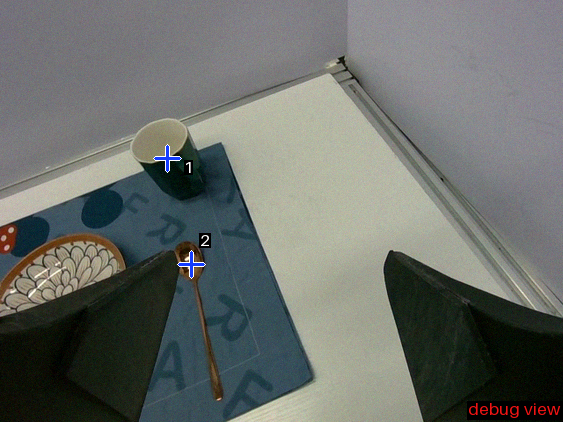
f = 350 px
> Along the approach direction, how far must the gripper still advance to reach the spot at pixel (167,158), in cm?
Approx. 26.8cm
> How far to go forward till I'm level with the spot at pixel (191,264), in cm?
Approx. 17.3cm
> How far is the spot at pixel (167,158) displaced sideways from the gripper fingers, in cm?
Left 14.9cm
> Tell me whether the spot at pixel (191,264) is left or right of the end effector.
Left
